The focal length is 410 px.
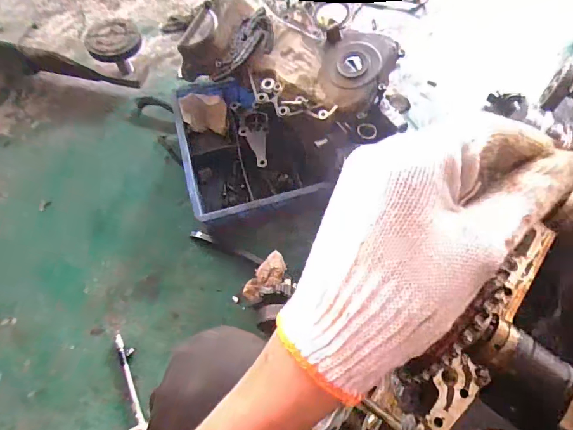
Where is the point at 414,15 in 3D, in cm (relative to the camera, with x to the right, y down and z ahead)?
(37.4, -58.0, 118.1)

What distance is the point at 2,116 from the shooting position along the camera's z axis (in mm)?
1028

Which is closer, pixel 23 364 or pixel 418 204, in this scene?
pixel 418 204

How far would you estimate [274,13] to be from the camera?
864 millimetres

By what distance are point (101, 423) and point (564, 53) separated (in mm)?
1376

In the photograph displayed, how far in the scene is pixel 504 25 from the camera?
114.1 cm

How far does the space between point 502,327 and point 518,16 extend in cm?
123.9

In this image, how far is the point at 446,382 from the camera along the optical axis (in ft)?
0.707

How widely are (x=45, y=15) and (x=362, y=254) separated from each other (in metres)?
1.461

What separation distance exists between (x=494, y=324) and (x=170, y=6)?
1.285 meters

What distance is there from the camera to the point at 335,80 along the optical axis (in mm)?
764

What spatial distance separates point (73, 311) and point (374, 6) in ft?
3.658

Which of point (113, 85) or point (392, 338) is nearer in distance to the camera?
point (392, 338)

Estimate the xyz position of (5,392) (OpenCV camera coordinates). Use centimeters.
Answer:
(-55.9, 35.2, 80.7)

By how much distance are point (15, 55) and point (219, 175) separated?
64.3 cm

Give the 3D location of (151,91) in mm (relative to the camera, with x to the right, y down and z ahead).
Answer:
(-351, -321, 1052)

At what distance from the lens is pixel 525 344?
0.688ft

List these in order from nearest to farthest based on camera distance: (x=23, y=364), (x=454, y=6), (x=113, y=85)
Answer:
(x=23, y=364) < (x=113, y=85) < (x=454, y=6)

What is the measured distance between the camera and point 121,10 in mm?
1206

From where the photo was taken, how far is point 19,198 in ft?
3.495

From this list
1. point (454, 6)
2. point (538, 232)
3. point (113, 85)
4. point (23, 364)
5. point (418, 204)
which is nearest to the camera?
point (418, 204)

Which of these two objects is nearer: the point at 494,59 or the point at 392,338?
the point at 392,338

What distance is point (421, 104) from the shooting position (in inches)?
41.23
